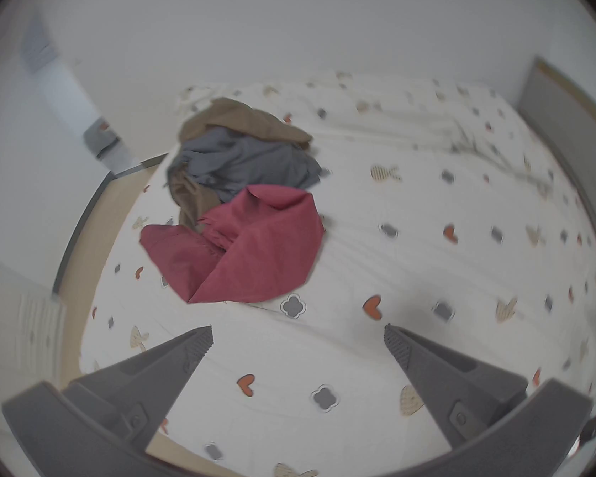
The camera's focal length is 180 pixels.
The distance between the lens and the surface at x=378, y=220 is 38.1 centimetres.
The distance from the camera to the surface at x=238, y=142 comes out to 33.8 centimetres.
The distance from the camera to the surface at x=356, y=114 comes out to 50.7 centimetres.
